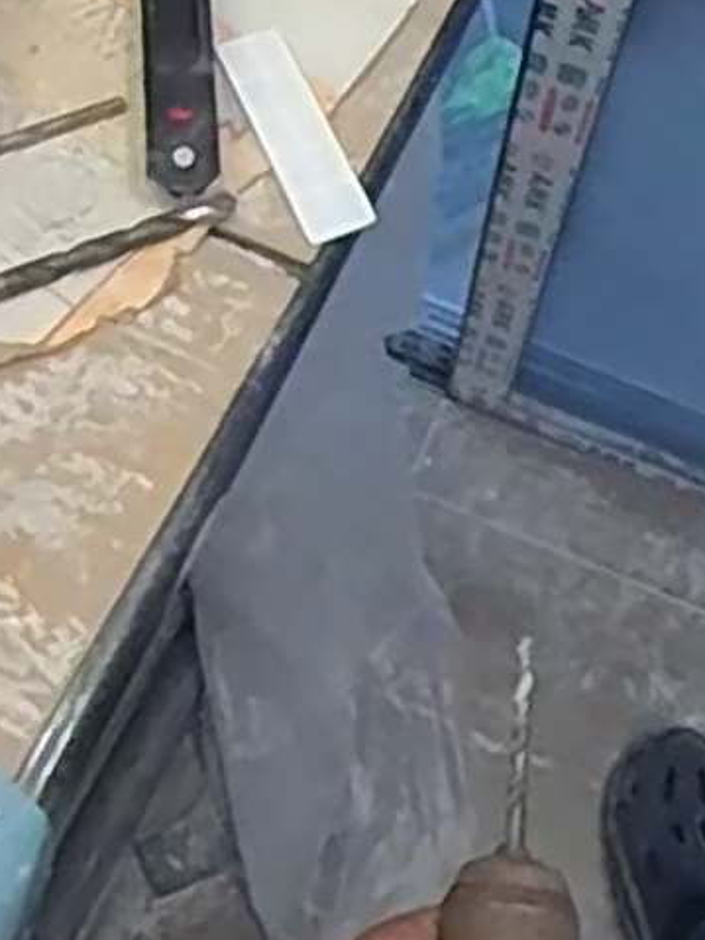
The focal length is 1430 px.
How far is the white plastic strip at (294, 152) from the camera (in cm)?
56.4
